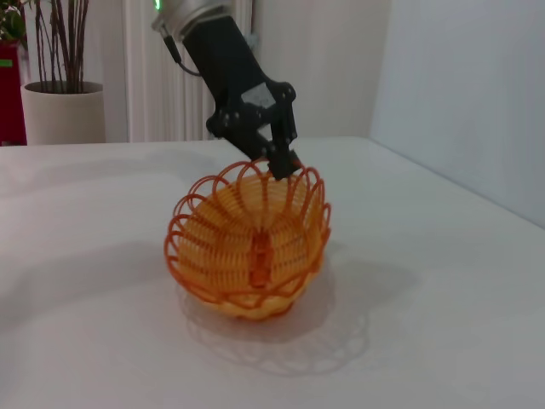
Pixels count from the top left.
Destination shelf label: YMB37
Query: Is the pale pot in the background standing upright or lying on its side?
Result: The pale pot is standing upright.
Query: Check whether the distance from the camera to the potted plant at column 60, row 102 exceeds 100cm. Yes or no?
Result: yes
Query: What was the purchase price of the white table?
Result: The photo cannot show that.
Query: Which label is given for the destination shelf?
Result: YMB37
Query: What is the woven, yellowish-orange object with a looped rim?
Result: It is a basket.
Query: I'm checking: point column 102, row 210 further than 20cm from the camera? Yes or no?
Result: yes
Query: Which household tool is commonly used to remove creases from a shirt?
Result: A clothes iron.
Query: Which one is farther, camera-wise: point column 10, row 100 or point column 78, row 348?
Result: point column 10, row 100
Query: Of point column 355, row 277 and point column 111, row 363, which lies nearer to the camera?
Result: point column 111, row 363
